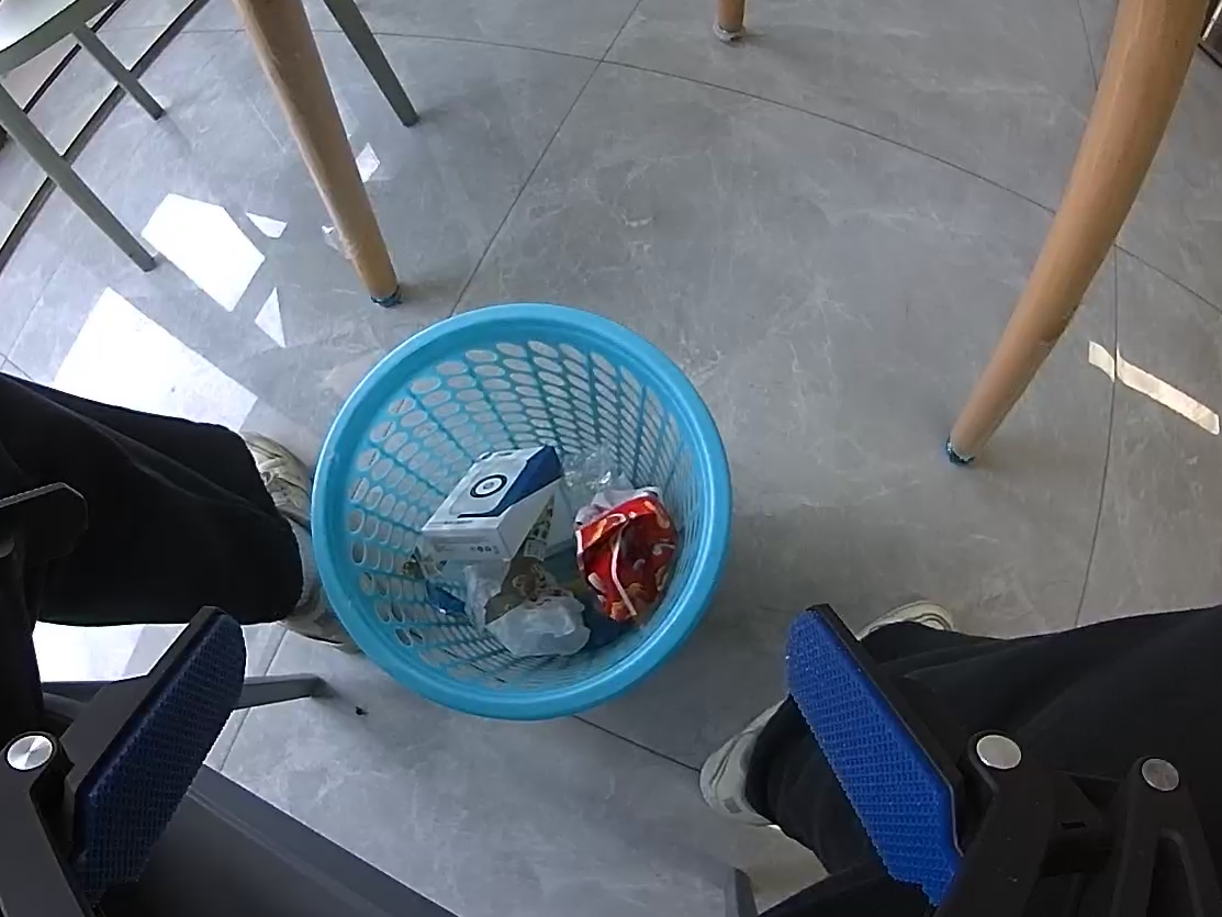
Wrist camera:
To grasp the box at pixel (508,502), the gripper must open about 0.111 metres.
